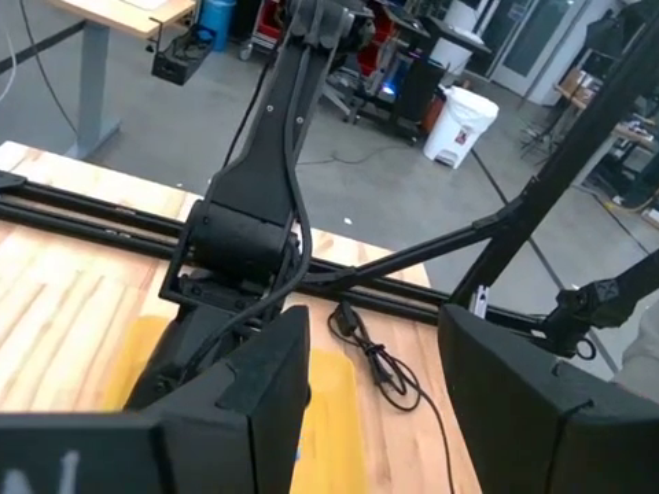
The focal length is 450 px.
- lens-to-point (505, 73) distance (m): 5.6
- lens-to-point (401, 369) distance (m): 0.6
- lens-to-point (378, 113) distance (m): 4.1
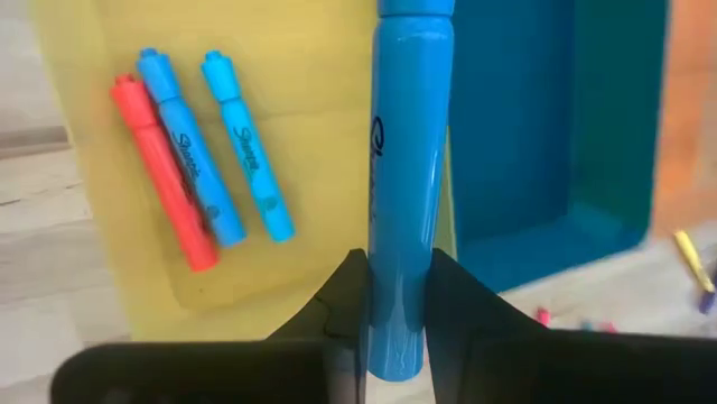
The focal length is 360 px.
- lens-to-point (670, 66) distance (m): 0.4
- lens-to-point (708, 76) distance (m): 0.4
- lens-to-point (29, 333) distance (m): 0.2
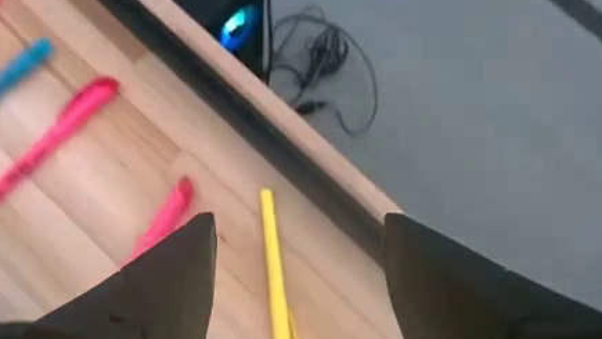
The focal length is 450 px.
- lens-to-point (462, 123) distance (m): 1.2
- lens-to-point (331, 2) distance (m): 1.3
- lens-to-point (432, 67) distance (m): 1.2
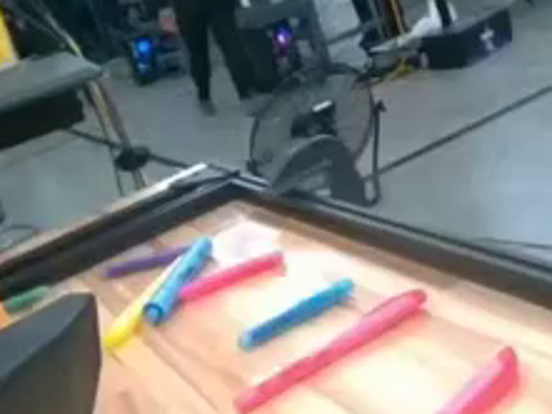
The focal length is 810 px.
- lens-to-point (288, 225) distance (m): 0.7
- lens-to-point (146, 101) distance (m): 5.8
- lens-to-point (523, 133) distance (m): 3.3
